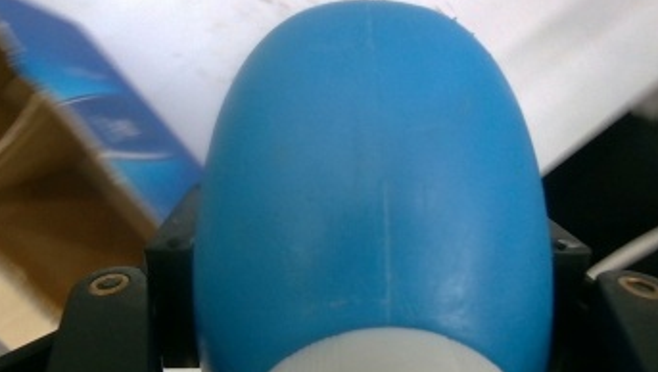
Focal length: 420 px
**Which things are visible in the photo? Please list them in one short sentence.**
The photo shows a smooth blue object with a white part, black gripper parts, an open cardboard box with a blue exterior, and a white surface.

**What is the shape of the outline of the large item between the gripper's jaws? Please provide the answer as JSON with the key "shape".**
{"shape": "rounded oval"}

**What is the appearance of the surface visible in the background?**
The background shows a flat, white surface with a few faint marks.

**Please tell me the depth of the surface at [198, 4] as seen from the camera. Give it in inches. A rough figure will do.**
15

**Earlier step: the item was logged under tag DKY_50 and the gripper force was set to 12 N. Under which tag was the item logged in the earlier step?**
Tag DKY_50

